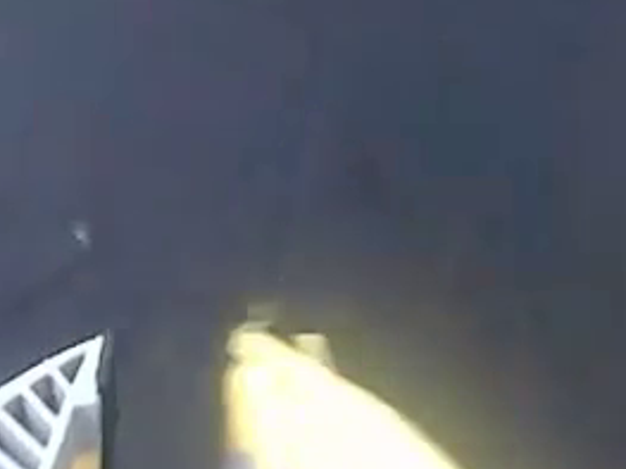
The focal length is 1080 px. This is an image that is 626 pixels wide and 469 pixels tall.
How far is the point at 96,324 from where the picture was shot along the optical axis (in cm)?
39.5

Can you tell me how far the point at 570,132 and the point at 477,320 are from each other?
0.306 ft

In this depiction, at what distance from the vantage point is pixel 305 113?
0.453 metres

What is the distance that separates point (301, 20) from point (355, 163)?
9.4 centimetres

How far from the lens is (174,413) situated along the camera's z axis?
1.232 ft

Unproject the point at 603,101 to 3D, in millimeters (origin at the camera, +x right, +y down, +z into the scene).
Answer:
(114, -53, 439)

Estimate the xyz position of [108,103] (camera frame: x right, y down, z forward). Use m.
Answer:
(-0.090, -0.058, 0.469)

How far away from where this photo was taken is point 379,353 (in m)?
0.382

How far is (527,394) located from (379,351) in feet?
0.166

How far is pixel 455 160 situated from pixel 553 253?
55 millimetres

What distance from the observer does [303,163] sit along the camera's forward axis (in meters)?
0.435

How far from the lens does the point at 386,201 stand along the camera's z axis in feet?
1.373

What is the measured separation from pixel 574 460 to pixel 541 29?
7.71 inches

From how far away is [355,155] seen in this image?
1.424 ft

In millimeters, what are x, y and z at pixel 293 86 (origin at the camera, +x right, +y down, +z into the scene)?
(-8, -63, 463)

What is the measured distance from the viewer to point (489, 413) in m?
0.367

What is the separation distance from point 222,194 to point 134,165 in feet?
0.140

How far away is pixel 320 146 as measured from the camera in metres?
0.440
